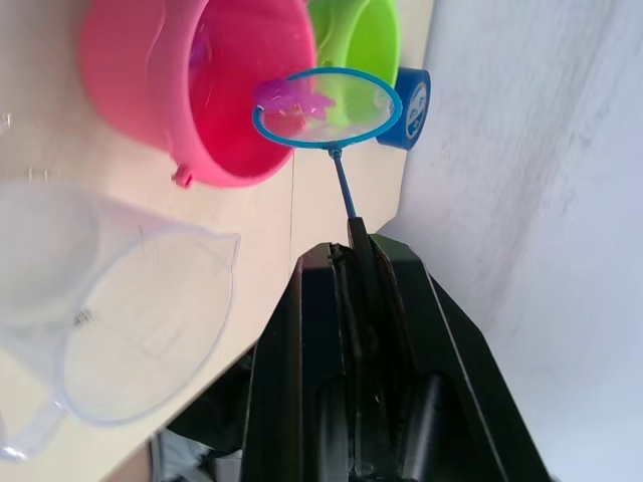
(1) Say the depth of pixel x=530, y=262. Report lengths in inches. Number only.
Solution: 28.0
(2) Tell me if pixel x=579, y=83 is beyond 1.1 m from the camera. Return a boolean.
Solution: false
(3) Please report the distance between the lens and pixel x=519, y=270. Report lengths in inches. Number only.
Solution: 28.5
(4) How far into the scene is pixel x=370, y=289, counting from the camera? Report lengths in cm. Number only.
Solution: 7.1
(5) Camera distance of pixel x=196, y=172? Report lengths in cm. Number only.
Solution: 18.6
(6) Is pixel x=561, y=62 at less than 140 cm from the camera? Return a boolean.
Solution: true
